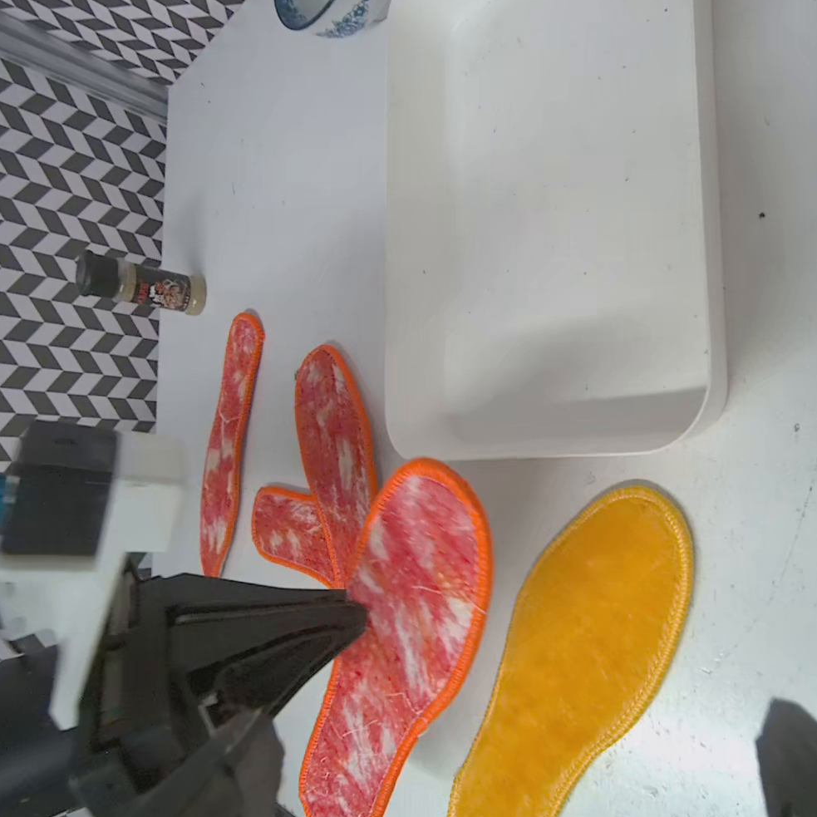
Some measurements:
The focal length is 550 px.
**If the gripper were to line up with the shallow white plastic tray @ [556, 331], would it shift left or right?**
right

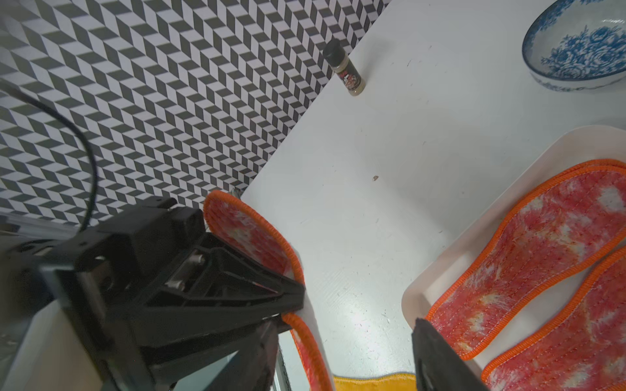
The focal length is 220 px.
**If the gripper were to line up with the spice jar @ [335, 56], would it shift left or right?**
right

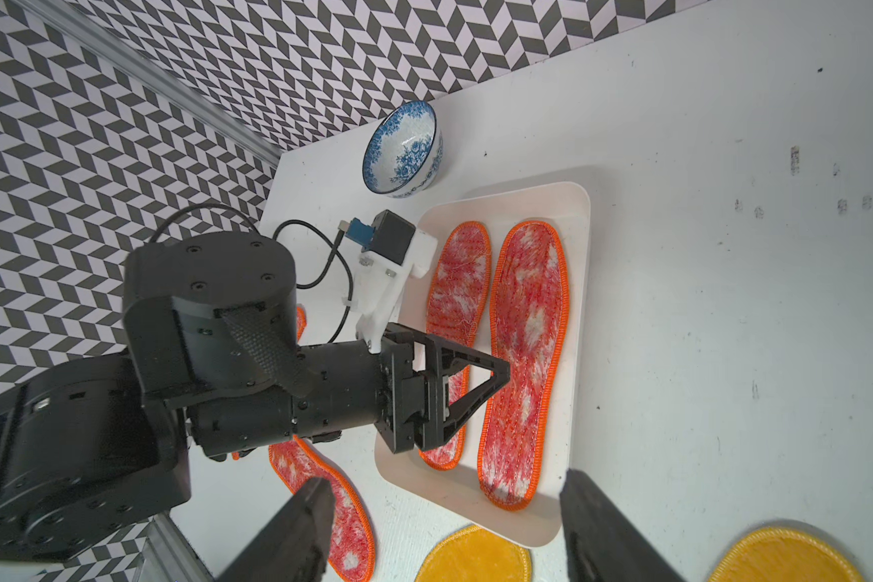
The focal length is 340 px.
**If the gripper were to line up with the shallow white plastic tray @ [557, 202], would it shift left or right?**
right

